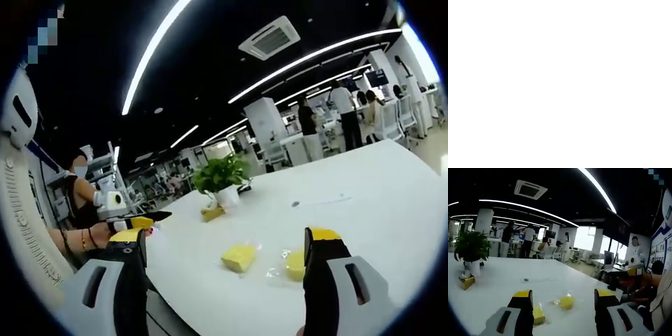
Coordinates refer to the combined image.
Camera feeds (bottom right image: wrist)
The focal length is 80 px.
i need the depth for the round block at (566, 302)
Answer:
13.9 in
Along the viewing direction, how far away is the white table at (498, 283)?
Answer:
15.1 in
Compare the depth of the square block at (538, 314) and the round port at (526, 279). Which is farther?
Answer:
the round port
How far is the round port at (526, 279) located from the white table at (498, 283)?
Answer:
9.0 in
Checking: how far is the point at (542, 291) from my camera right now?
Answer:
18.5 in
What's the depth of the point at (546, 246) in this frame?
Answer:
101.0 in
